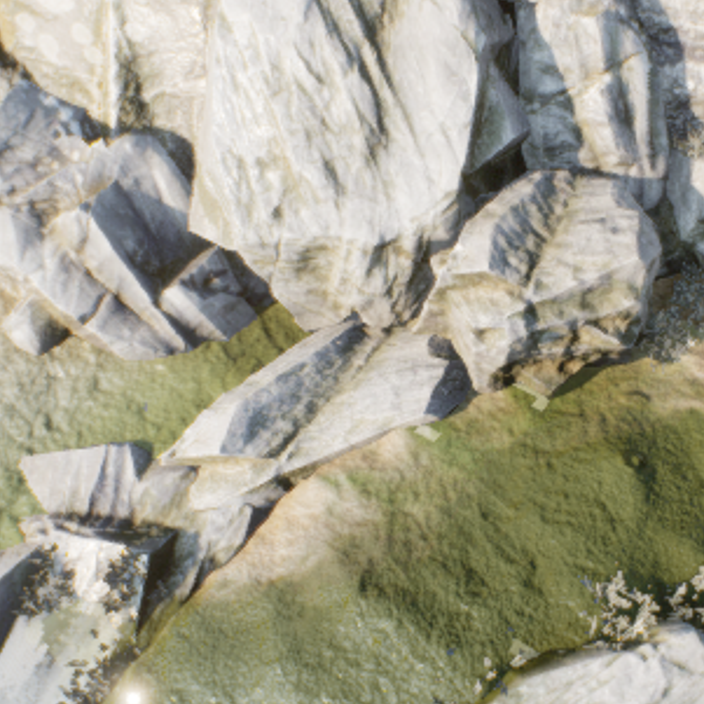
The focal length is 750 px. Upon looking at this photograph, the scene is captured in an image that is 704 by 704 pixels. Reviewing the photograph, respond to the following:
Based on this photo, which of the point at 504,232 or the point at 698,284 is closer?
the point at 504,232

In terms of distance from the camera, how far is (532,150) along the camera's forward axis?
1300cm

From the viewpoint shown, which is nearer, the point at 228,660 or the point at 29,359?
the point at 228,660

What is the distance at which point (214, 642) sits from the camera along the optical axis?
11.2 m

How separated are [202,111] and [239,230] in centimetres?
271

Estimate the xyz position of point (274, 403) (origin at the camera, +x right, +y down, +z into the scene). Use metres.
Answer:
(-1.16, 0.88, 12.94)

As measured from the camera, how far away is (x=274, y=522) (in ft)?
40.7

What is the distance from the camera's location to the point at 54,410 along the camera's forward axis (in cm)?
1426

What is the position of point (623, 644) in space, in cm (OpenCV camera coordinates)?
(352, 382, 910)

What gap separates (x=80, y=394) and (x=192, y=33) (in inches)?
257

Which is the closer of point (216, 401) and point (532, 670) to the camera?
point (532, 670)

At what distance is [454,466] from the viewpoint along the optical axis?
38.6 ft

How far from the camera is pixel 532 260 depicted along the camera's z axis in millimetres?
11303

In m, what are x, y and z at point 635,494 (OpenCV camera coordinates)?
(4.21, 2.13, 10.45)

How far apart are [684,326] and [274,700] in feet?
28.8

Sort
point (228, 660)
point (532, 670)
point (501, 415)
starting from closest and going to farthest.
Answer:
point (532, 670) < point (228, 660) < point (501, 415)

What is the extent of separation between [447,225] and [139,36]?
6371mm

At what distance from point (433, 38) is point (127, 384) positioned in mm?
7909

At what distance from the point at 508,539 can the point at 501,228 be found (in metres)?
4.70

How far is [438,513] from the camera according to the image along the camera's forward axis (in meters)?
11.4

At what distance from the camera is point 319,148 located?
1242 centimetres

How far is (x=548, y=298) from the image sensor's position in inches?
433

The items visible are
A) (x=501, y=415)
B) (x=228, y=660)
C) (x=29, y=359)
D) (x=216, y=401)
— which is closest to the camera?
(x=228, y=660)
